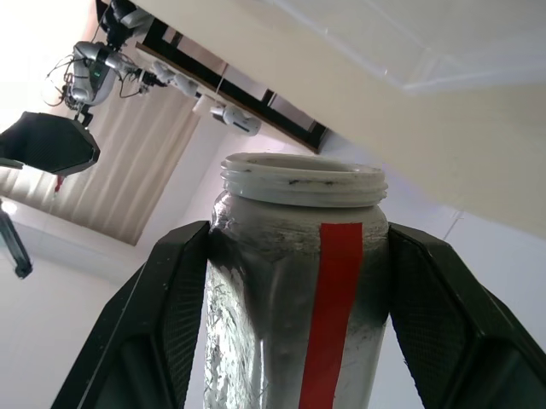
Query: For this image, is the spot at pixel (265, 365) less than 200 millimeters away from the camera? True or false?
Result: True
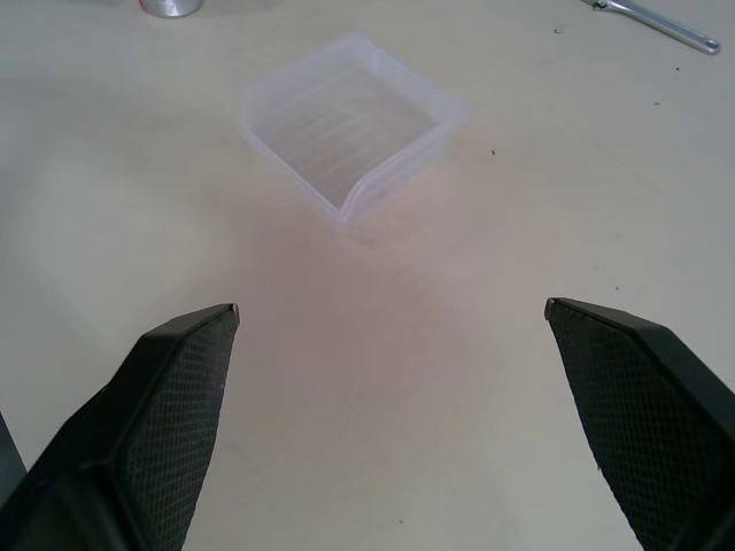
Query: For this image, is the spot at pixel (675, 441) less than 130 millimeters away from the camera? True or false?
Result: True
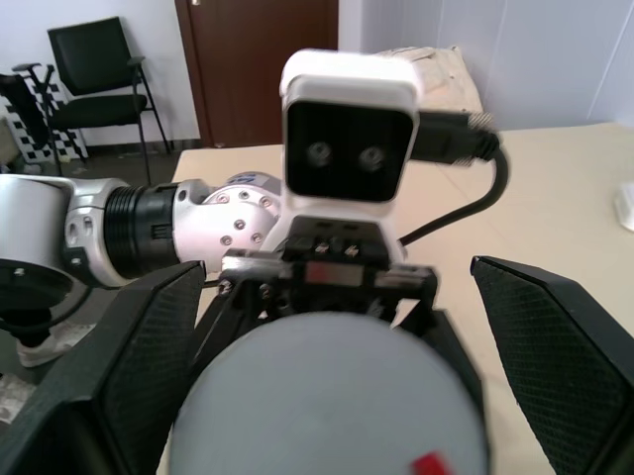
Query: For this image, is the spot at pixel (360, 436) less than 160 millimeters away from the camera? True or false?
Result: True
